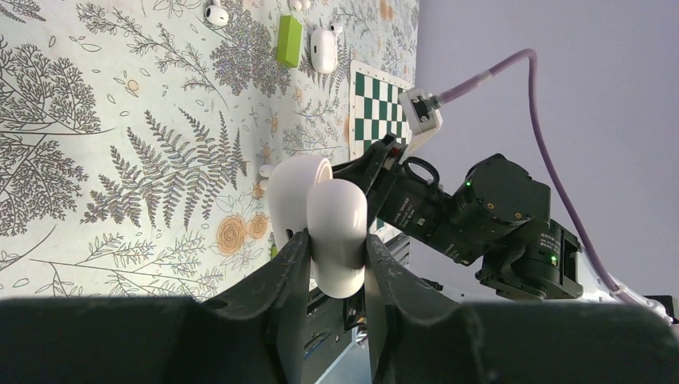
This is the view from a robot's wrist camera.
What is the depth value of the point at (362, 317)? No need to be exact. 64 centimeters.
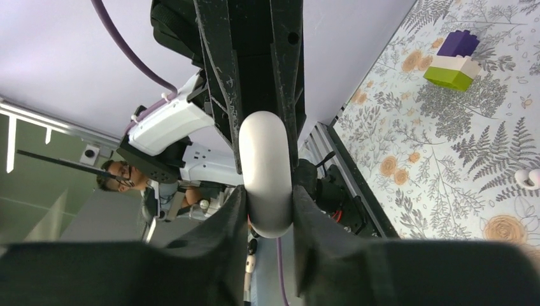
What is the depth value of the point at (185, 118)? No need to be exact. 38 centimeters.
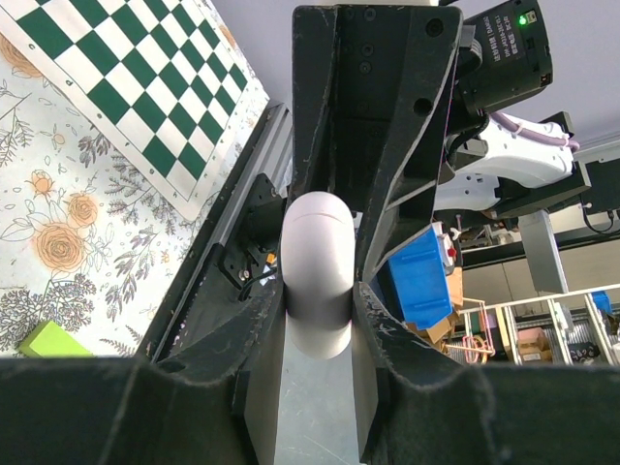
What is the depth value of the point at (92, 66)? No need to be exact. 42 centimeters.
